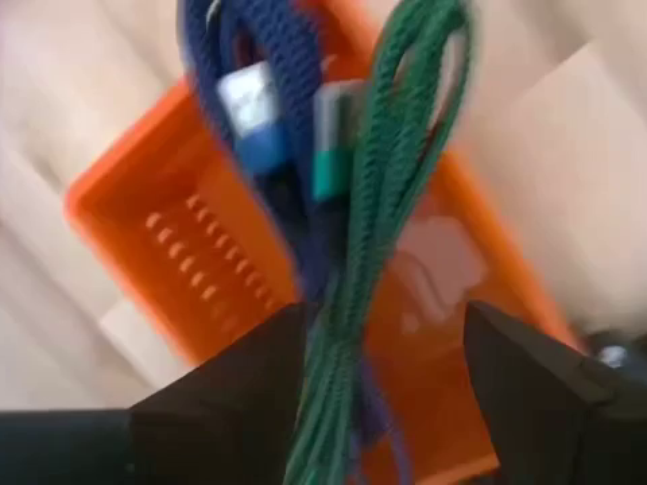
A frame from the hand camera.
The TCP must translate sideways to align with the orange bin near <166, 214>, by 8.2 centimeters to the left.
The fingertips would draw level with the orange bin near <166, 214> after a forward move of 7.0 centimeters.
